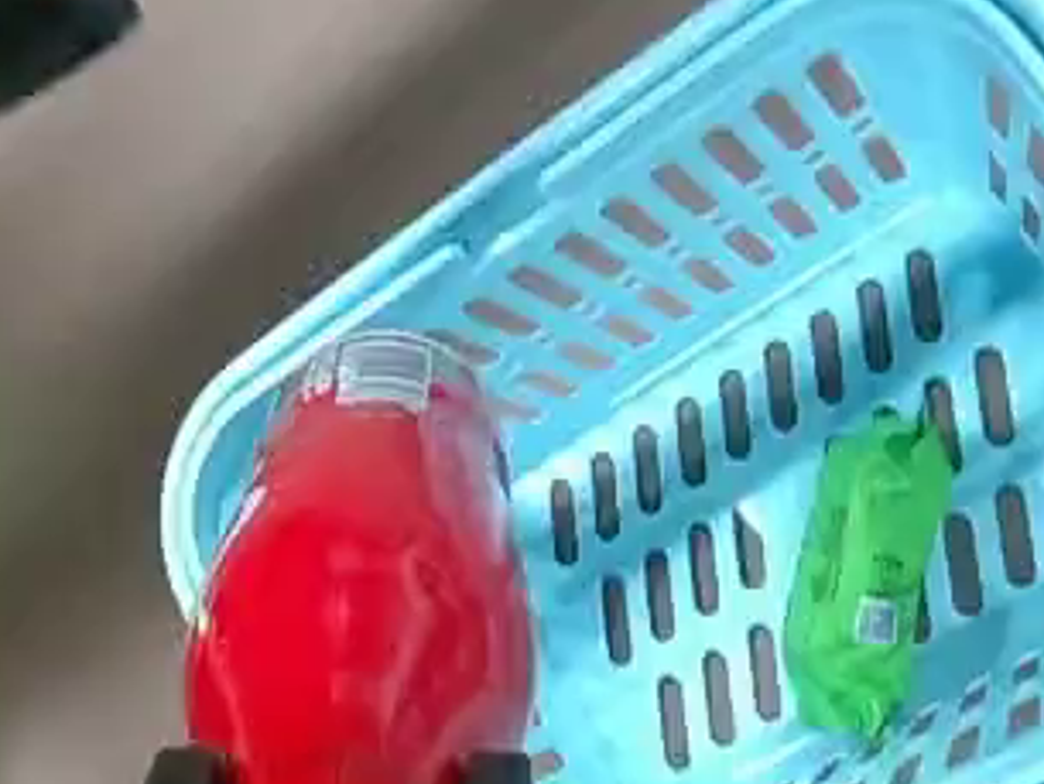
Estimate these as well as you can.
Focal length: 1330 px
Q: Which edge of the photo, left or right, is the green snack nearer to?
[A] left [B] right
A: B
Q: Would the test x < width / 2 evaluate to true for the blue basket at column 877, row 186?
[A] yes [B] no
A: B
